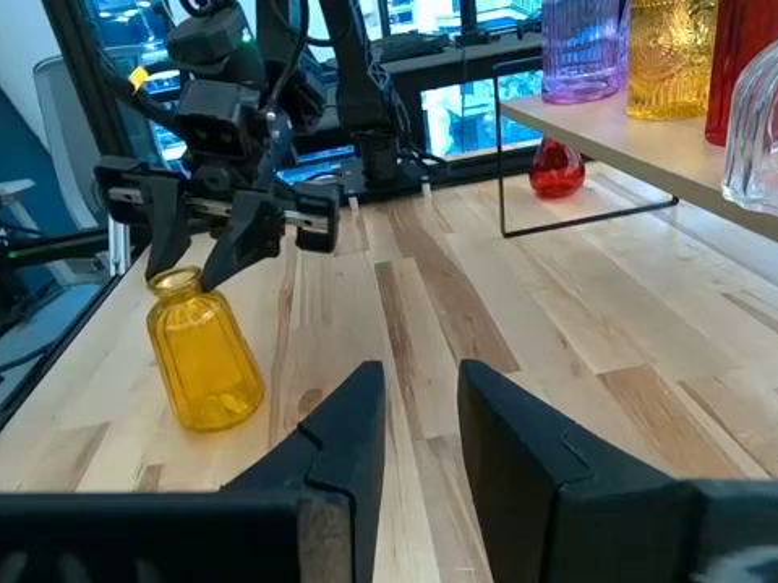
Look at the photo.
If a bug swapped left and right in a detector, which object would it wrongly call the left one, the yellow vase at column 205, row 357 or the red vase at column 558, row 164?
The red vase.
Someone ordered these by distance from the lens, farthest first: the yellow vase at column 205, row 357, then the red vase at column 558, row 164. Is that correct or wrong?
Wrong.
Does dragging the red vase at column 558, row 164 leftward take it away from the middle of the image?
No.
If the photo is revealed on screen with an upward wipe, which of the yellow vase at column 205, row 357 or the red vase at column 558, row 164 shows up first?
The yellow vase.
